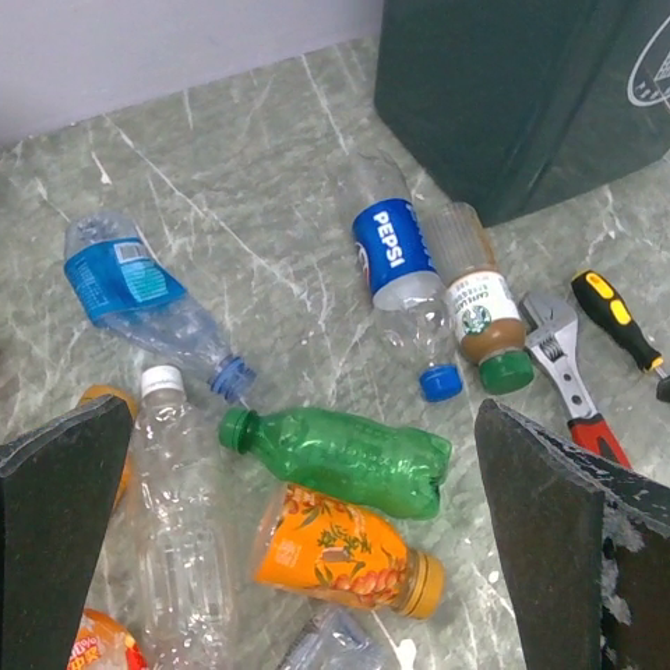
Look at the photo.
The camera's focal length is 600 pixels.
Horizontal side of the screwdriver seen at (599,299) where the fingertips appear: left
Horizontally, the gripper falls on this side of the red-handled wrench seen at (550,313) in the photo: left
